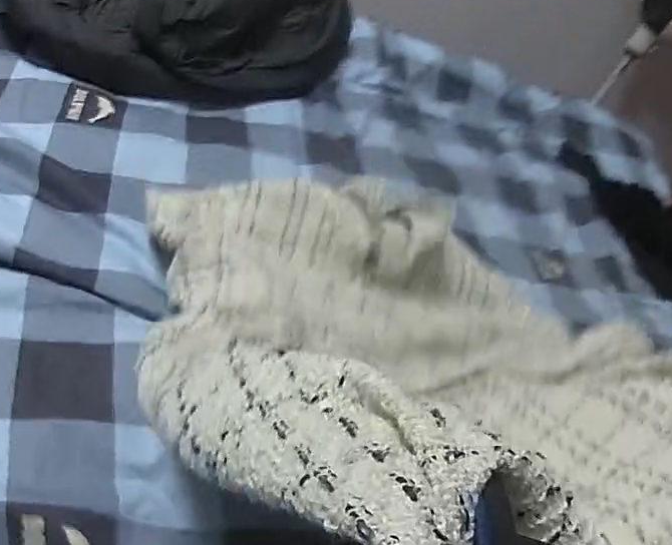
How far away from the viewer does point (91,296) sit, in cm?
About 49.6cm.

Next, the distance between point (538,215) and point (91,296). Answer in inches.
About 26.9in.

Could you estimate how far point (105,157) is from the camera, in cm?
About 62.4cm.

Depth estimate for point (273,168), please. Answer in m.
About 0.726m.

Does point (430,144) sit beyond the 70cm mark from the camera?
Yes.

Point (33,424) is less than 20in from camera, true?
Yes.

